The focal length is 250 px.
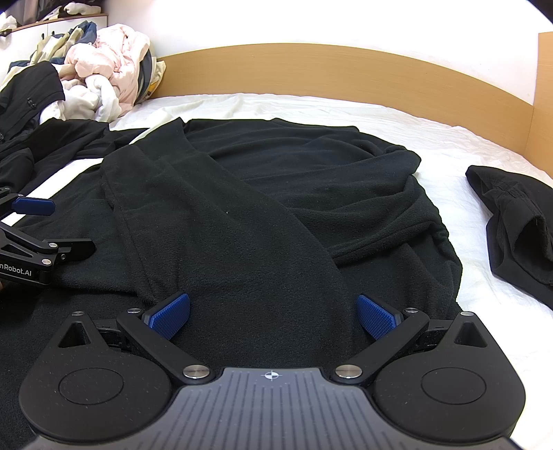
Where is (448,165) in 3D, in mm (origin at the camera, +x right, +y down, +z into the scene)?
(319, -128, 385)

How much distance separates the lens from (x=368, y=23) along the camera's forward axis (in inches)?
22.56

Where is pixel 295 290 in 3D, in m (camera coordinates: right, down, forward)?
(0.013, 0.031, 0.147)

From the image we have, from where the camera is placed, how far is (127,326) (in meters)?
0.07

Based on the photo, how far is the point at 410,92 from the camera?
0.64 meters

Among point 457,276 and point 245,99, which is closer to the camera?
point 457,276

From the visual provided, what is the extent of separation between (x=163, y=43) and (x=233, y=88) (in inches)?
19.77

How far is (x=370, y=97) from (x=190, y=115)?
0.56 meters

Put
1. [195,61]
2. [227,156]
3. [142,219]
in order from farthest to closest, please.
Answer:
[195,61], [227,156], [142,219]

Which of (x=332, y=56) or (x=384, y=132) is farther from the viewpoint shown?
(x=332, y=56)

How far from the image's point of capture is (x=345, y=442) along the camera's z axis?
35mm

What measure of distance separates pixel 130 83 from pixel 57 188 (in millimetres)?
708

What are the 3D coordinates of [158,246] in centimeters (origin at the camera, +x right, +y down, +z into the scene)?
(-8.4, 0.8, 17.8)

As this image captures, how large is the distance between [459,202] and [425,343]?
29.2 cm

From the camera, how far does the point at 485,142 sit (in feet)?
1.88

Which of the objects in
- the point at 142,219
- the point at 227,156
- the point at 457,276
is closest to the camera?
the point at 457,276

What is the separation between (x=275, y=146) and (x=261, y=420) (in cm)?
31.1

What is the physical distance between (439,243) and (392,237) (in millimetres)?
58

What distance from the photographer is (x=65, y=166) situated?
1.280 ft

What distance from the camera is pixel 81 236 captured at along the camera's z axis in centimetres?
19.4

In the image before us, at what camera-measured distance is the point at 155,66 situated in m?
0.92

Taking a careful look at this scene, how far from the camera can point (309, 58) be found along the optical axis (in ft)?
2.36

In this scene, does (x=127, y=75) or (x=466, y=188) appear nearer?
(x=466, y=188)
